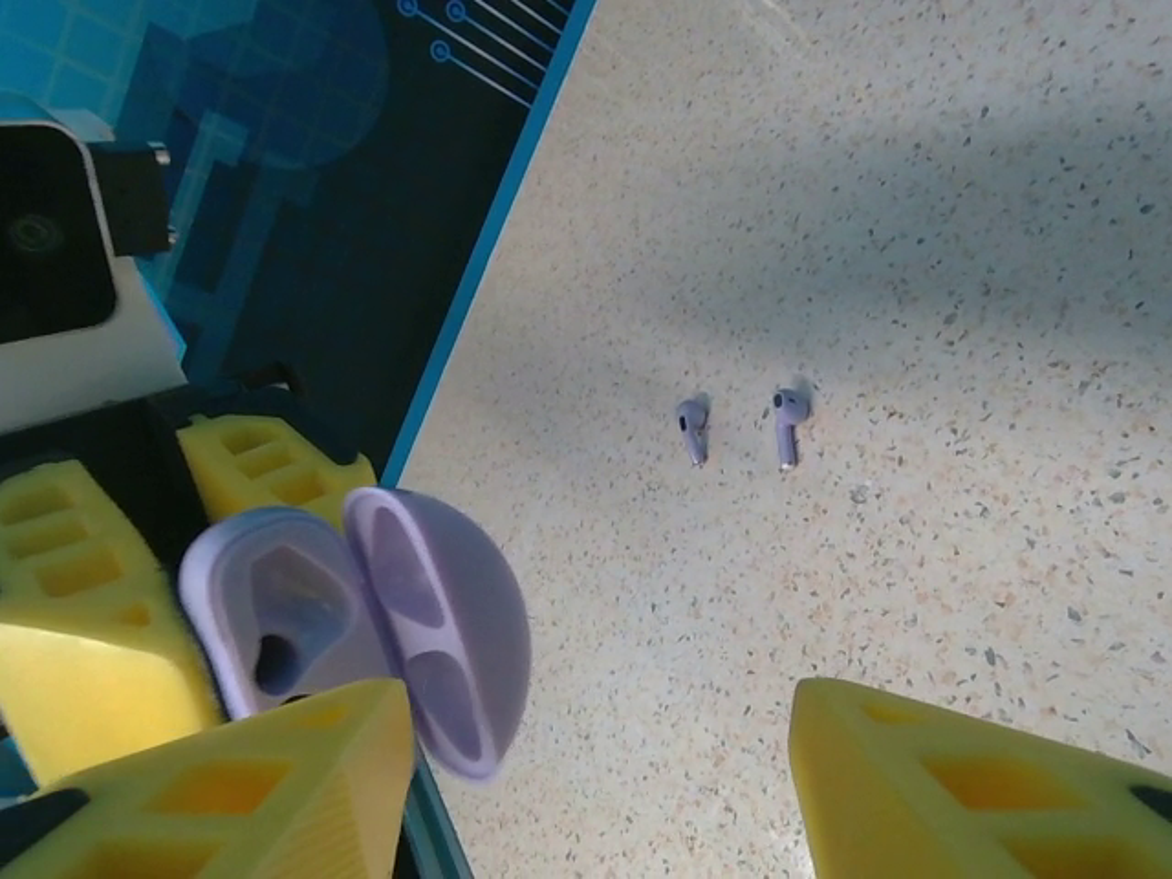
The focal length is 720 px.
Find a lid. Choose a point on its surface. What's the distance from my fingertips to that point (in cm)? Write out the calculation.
Where the fingertips would meet: at (599, 713), depth ~ 9.3 cm
Lid: at (440, 630), depth ~ 10.0 cm
Forward = object depth - fingertip depth = 10.0 - 9.3 = 0.7 cm
Right of the fingertips ~ -2.2 cm
Down from the fingertips ~ -0.9 cm
Distance = sqrt(forward**2 + right**2 + down**2) = sqrt(0.7**2 + (-2.2)**2 + (-0.9)**2) = 2.5 cm
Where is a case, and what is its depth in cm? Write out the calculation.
Pixel: (275, 625)
Edge pixels: (179, 568), (531, 659)
Apparent size = sqrt((531 - 179)**2 + (659 - 568)**2) = 364 px
Actual size ~ 5.1 cm
Distance = focal length * actual size / apparent size = 720 * 5.1 / 364 = 10.1 cm
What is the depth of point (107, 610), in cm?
10.5
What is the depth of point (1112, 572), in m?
0.196
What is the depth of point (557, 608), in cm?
40.3
